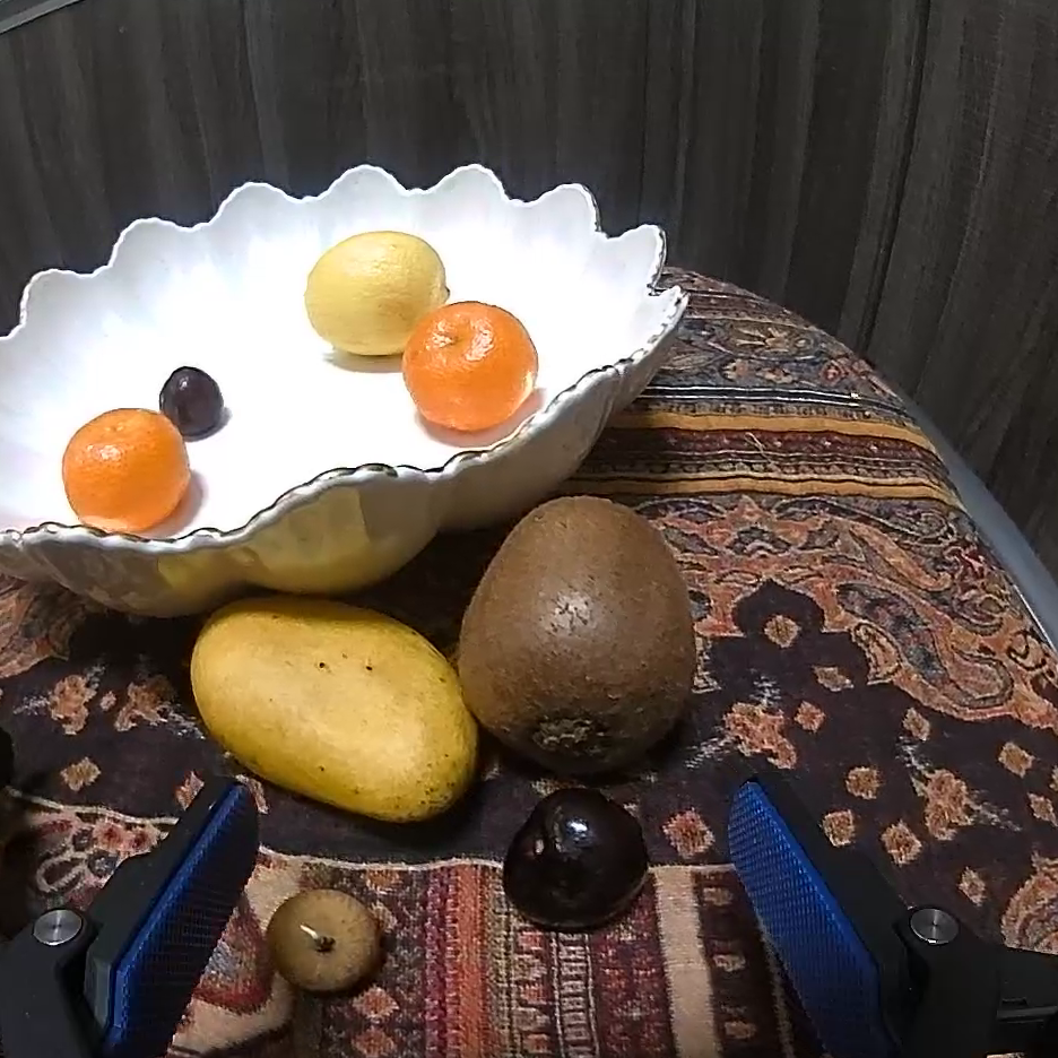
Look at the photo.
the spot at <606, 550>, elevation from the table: 5.0 cm
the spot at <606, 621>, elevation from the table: 4.6 cm
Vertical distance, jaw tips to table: 3.0 cm
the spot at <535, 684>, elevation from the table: 3.8 cm
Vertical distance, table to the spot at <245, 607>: 3.1 cm
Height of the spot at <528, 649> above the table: 4.2 cm
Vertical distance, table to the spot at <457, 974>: 0.0 cm
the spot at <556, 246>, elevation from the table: 4.7 cm
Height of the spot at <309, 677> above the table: 3.0 cm
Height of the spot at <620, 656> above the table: 4.3 cm
